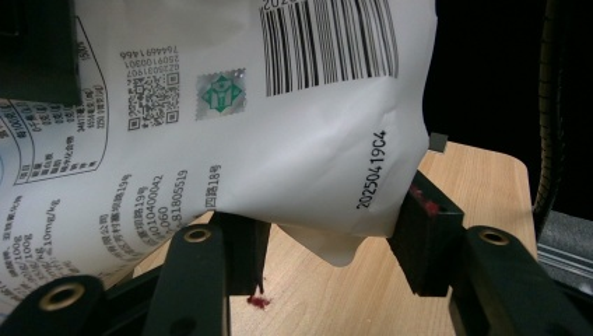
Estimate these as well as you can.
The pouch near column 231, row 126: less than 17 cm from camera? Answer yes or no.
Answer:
yes
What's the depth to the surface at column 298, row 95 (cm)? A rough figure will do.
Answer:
7 cm
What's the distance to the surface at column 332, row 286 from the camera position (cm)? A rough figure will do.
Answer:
20 cm
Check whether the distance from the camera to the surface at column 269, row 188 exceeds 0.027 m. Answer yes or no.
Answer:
yes
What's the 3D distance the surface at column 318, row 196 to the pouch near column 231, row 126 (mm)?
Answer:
25 mm
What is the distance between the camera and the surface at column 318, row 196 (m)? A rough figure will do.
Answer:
0.07 m
